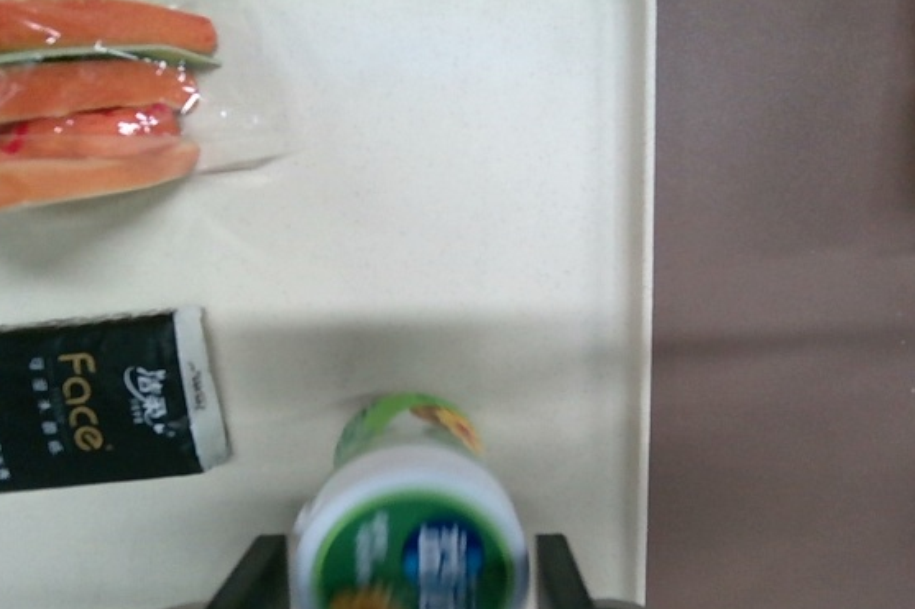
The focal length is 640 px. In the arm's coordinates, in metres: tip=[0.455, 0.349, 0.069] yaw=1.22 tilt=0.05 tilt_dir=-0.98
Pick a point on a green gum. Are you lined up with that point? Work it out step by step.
Green gum: at (411, 575)
Spot straight below the gripper: (416, 556)
Error right in the picture ≈ 0.001 m
Error up in the picture ≈ 0.004 m
Picture right, in the arm's axes = (cos(yaw), sin(yaw)) = (cos(1.22), sin(1.22)) = (0.344, 0.939)
Picture up, in the arm's axes = (-sin(yaw), cos(yaw)) = (-0.939, 0.344)
Move = error right * picture right + error up * picture up = 0.001 * (0.344, 0.939) + 0.004 * (-0.939, 0.344) = (-0.003, 0.002) m
Target = tip + move = (0.455, 0.349) + (-0.003, 0.002) = (0.452, 0.351) m
Length of the move = sqrt((-0.003)^2 + 0.002^2) = 0.004 m
Lined up (within 0.02 m)? 0.004 < 0.02, so yes
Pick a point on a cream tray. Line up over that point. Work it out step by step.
Cream tray: at (465, 141)
Spot straight below the gripper: (416, 556)
Error right in the picture ≈ 0.012 m
Error up in the picture ≈ 0.108 m
Picture right, in the arm's axes = (cos(yaw), sin(yaw)) = (cos(1.22), sin(1.22)) = (0.344, 0.939)
Picture up, in the arm's axes = (-sin(yaw), cos(yaw)) = (-0.939, 0.344)
Move = error right * picture right + error up * picture up = 0.012 * (0.344, 0.939) + 0.108 * (-0.939, 0.344) = (-0.097, 0.048) m
Target = tip + move = (0.455, 0.349) + (-0.097, 0.048) = (0.358, 0.397) m
Length of the move = sqrt((-0.097)^2 + 0.048^2) = 0.108 m
Lined up to begin with (within 0.02 m)? 0.108 >= 0.02, so no
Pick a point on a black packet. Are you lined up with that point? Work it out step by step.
Black packet: at (89, 396)
Spot straight below the gripper: (416, 556)
Error right in the picture ≈ -0.107 m
Error up in the picture ≈ 0.030 m
Picture right, in the arm's axes = (cos(yaw), sin(yaw)) = (cos(1.22), sin(1.22)) = (0.344, 0.939)
Picture up, in the arm's axes = (-sin(yaw), cos(yaw)) = (-0.939, 0.344)
Move = error right * picture right + error up * picture up = -0.107 * (0.344, 0.939) + 0.030 * (-0.939, 0.344) = (-0.065, -0.090) m
Target = tip + move = (0.455, 0.349) + (-0.065, -0.090) = (0.390, 0.259) m
Length of the move = sqrt((-0.065)^2 + (-0.090)^2) = 0.111 m
Lined up (within 0.02 m)? 0.111 >= 0.02, so no
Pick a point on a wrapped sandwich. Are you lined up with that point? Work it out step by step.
Wrapped sandwich: at (73, 100)
Spot straight below the gripper: (416, 556)
Error right in the picture ≈ -0.088 m
Error up in the picture ≈ 0.114 m
Picture right, in the arm's axes = (cos(yaw), sin(yaw)) = (cos(1.22), sin(1.22)) = (0.344, 0.939)
Picture up, in the arm's axes = (-sin(yaw), cos(yaw)) = (-0.939, 0.344)
Move = error right * picture right + error up * picture up = -0.088 * (0.344, 0.939) + 0.114 * (-0.939, 0.344) = (-0.137, -0.043) m
Target = tip + move = (0.455, 0.349) + (-0.137, -0.043) = (0.318, 0.306) m
Length of the move = sqrt((-0.137)^2 + (-0.043)^2) = 0.144 m
Lined up (within 0.02 m)? 0.144 >= 0.02, so no
